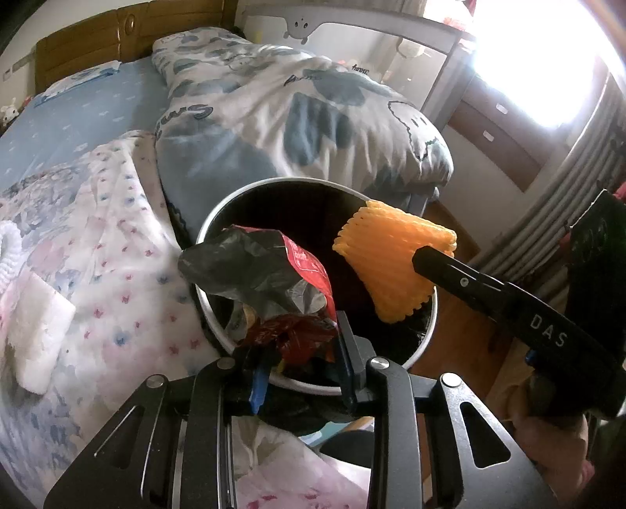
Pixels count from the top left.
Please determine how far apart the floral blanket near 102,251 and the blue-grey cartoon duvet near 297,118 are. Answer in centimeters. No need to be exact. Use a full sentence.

A straight line from the floral blanket near 102,251 to the blue-grey cartoon duvet near 297,118 would be 29 centimeters long.

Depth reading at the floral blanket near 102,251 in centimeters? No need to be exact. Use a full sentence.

The distance from the camera to the floral blanket near 102,251 is 15 centimeters.

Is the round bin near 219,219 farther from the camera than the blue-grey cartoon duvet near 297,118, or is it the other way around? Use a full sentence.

Ranking the round bin near 219,219 and the blue-grey cartoon duvet near 297,118 by depth, the farther comes out as the blue-grey cartoon duvet.

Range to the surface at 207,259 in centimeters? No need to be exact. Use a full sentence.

Seen from the camera, the surface at 207,259 lies at a depth of 8 centimeters.

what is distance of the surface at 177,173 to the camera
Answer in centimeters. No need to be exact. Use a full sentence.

The surface at 177,173 has a depth from the camera of 24 centimeters.

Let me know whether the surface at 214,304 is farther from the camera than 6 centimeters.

Yep.

